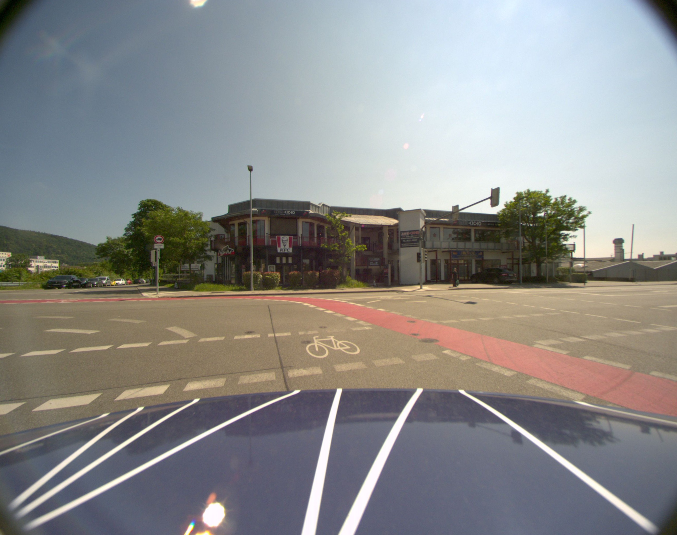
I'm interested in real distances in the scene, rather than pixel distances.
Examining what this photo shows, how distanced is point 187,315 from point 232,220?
1899 centimetres

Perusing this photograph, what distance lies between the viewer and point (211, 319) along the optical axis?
309 inches

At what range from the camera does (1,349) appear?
5.01 metres

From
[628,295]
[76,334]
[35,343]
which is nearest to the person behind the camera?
[35,343]

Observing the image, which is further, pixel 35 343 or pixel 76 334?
pixel 76 334

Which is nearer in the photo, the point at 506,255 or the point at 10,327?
the point at 10,327

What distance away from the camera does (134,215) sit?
1277 inches

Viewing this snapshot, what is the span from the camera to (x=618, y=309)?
9.14m

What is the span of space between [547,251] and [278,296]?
29726 mm

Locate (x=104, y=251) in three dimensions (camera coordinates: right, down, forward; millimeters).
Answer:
(-59854, -4608, 60521)

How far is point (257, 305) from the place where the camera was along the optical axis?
1099cm

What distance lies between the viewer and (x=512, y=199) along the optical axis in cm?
3052

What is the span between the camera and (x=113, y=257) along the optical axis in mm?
60093

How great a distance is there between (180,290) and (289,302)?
14453 mm

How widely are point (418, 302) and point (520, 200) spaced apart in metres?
26.7

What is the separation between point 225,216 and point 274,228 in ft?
15.9

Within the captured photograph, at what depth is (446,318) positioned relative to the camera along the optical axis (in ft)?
25.3

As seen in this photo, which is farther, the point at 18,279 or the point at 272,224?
the point at 18,279

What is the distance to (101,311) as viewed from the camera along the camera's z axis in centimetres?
964

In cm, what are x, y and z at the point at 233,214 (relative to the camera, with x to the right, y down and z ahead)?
(-1023, -540, 2294)

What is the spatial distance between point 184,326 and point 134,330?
1.13 m

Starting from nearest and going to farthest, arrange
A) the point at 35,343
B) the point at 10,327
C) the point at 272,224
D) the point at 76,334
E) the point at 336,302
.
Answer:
the point at 35,343 → the point at 76,334 → the point at 10,327 → the point at 336,302 → the point at 272,224

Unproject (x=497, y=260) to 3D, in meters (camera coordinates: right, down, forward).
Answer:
(25.16, -1.58, 37.84)
